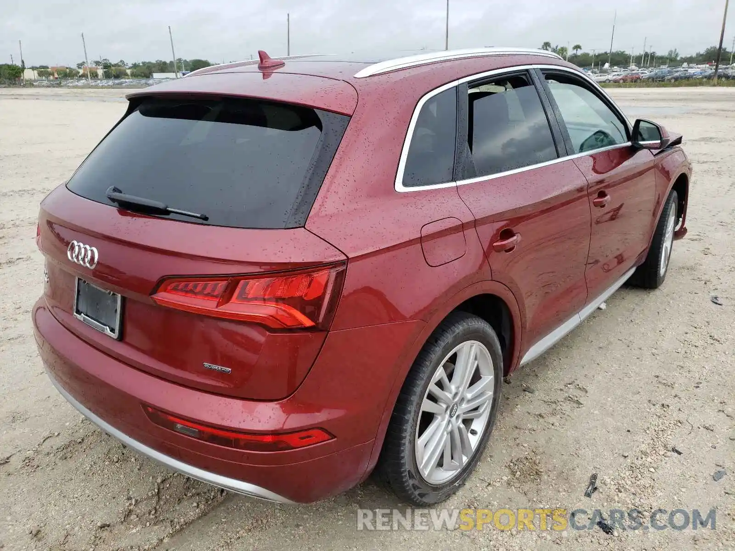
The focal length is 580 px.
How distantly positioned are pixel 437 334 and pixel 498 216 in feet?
1.87

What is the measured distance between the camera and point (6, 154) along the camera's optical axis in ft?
39.2

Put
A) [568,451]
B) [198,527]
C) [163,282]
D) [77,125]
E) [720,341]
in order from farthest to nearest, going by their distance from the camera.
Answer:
1. [77,125]
2. [720,341]
3. [568,451]
4. [198,527]
5. [163,282]

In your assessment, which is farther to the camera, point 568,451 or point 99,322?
point 568,451

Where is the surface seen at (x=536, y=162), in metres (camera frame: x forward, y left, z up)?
(2.79, -0.82, 0.55)

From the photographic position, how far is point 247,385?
1.75 metres

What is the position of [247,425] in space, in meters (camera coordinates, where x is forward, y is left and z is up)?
(1.76, 0.36, -0.46)

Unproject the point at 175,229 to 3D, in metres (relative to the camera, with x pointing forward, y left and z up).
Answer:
(1.83, 0.61, 0.14)

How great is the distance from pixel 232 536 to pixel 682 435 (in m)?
2.17

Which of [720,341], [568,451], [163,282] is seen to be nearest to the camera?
[163,282]

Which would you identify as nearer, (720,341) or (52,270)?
(52,270)

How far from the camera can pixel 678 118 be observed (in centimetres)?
1623

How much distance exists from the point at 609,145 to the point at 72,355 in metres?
3.08

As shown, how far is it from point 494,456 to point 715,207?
5846 mm

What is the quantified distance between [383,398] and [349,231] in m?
0.59

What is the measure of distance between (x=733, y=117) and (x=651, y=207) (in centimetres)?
1544

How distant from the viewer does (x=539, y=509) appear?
240 cm

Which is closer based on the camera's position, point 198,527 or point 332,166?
point 332,166

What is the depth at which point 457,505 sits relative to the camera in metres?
2.46

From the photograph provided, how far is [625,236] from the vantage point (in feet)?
12.0

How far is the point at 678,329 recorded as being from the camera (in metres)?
3.98

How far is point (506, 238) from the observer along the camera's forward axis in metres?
2.42

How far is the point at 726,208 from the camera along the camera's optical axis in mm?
6957
